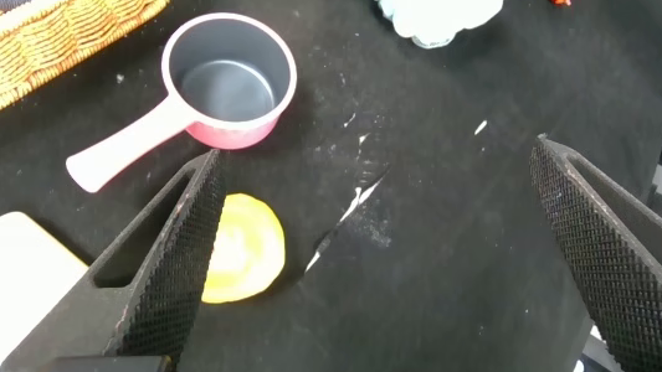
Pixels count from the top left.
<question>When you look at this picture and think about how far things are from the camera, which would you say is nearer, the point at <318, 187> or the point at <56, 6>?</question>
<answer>The point at <56, 6> is in front.</answer>
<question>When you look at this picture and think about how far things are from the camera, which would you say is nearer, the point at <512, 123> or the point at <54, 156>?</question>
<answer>The point at <54, 156> is in front.</answer>
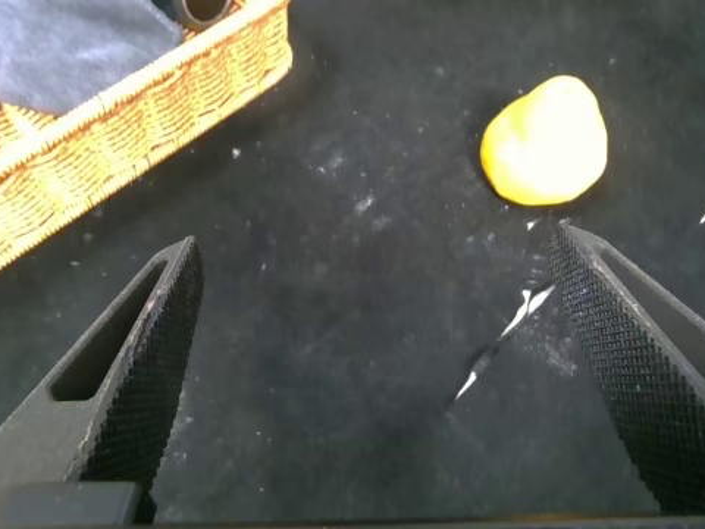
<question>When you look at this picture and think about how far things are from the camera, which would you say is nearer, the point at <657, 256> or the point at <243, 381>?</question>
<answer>The point at <243, 381> is in front.</answer>
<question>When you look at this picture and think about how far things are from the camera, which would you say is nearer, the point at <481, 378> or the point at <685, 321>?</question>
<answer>The point at <685, 321> is in front.</answer>
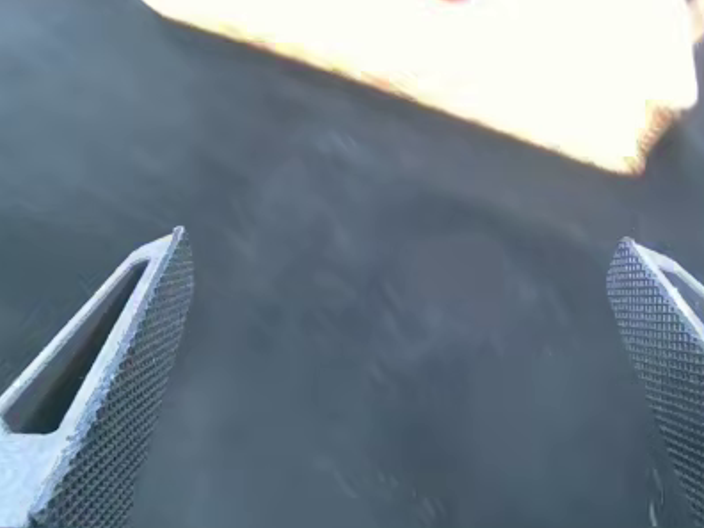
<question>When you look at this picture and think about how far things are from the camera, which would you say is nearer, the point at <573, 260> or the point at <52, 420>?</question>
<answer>The point at <52, 420> is in front.</answer>
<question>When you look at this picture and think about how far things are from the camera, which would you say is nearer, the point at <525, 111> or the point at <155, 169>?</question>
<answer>The point at <155, 169> is in front.</answer>
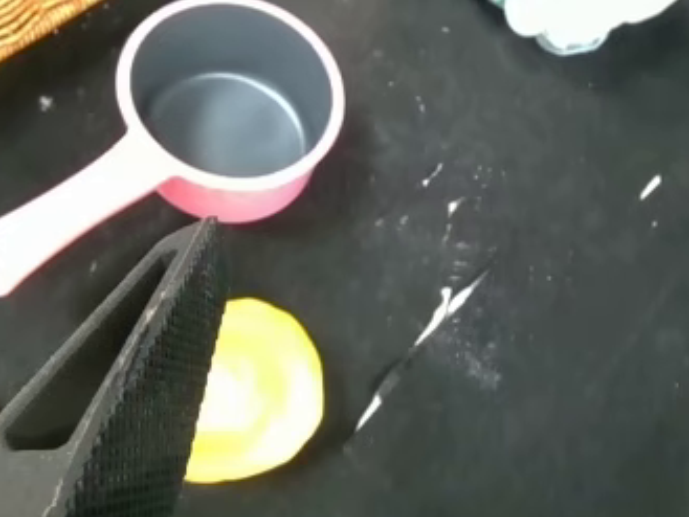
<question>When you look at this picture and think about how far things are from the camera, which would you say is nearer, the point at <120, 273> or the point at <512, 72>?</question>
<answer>The point at <120, 273> is in front.</answer>
